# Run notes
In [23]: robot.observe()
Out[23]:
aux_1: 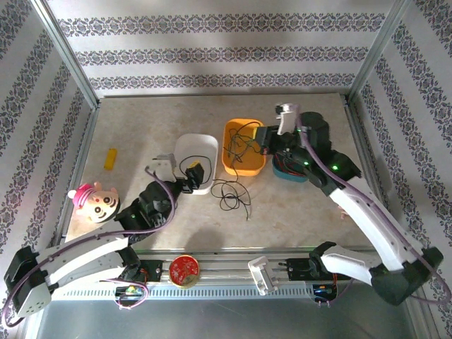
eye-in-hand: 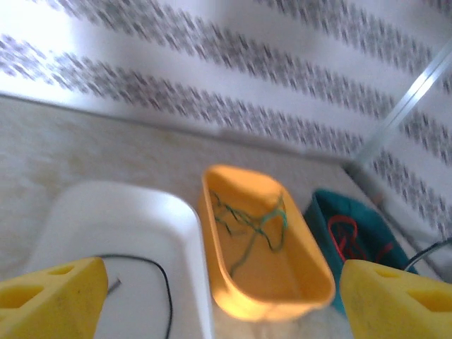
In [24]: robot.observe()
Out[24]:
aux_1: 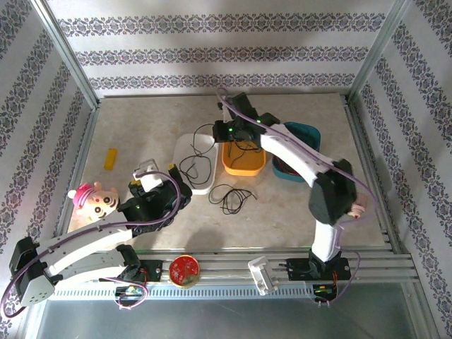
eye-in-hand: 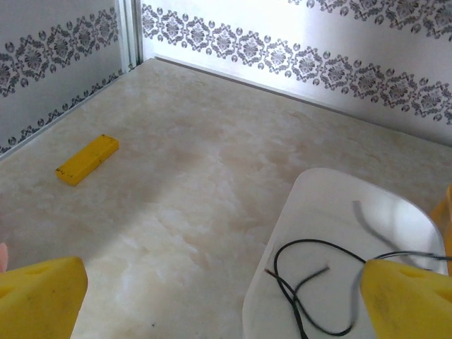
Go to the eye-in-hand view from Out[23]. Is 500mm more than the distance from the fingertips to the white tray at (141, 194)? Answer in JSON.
{"estimate": true}

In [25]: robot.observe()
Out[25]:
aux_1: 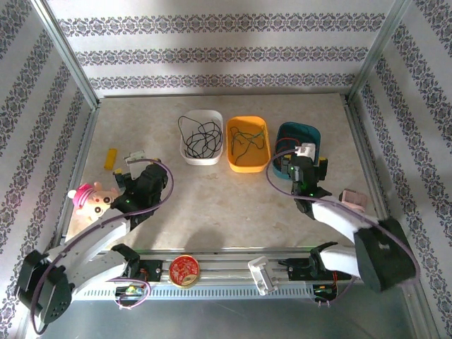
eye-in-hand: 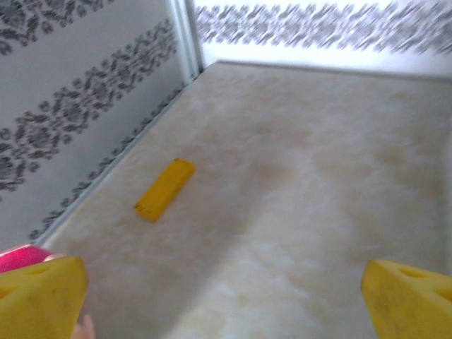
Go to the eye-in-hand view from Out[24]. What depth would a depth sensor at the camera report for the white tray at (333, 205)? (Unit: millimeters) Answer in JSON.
{"estimate_mm": 366}

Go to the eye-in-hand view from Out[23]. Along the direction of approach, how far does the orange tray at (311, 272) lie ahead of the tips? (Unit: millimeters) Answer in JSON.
{"estimate_mm": 222}

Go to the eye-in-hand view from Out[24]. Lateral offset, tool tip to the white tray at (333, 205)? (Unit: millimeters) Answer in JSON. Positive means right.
{"right_mm": 145}

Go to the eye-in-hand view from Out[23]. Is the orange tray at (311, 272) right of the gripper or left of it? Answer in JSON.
{"estimate": "right"}

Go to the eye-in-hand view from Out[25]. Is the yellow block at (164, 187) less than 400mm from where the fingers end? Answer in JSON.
{"estimate": true}

